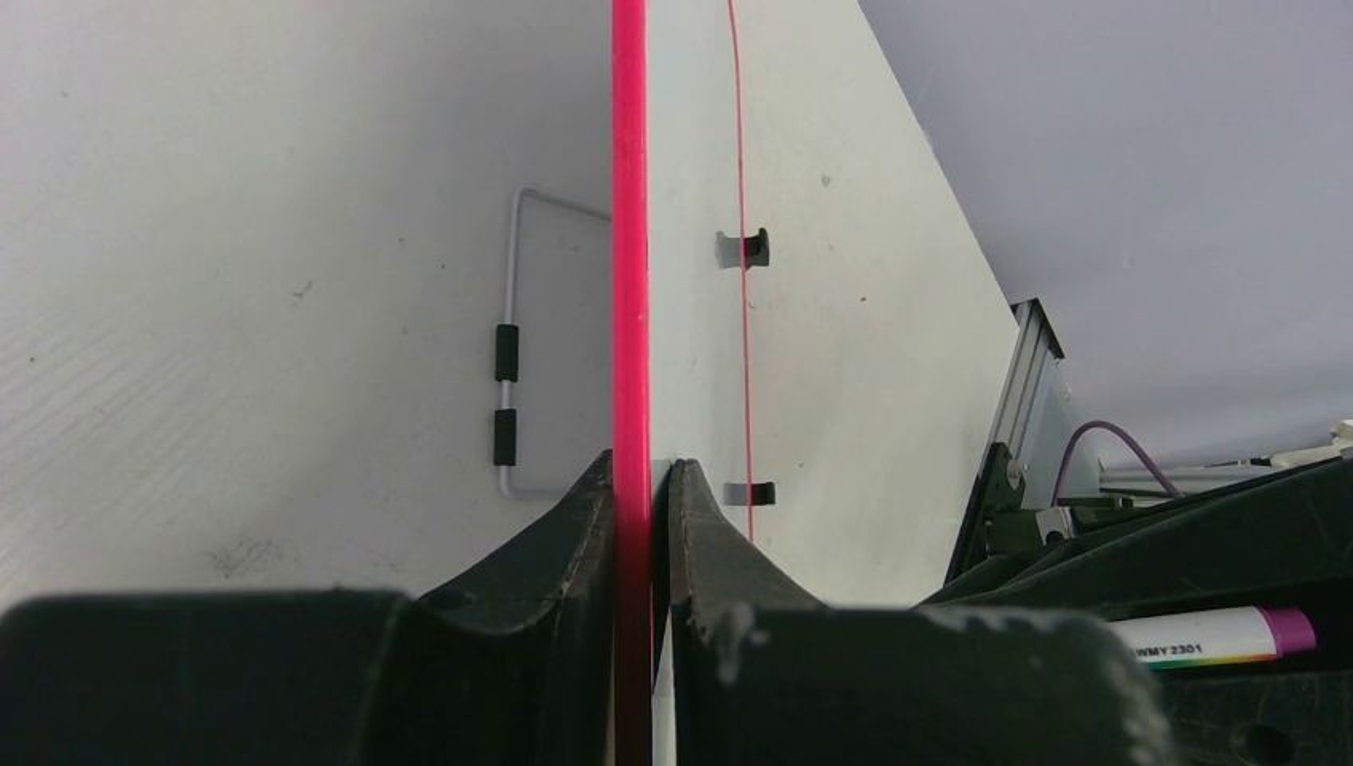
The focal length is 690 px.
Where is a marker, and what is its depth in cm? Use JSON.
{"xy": [1246, 634], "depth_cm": 13.9}
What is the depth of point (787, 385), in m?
0.465
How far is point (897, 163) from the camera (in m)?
0.600
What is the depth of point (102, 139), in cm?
23.2
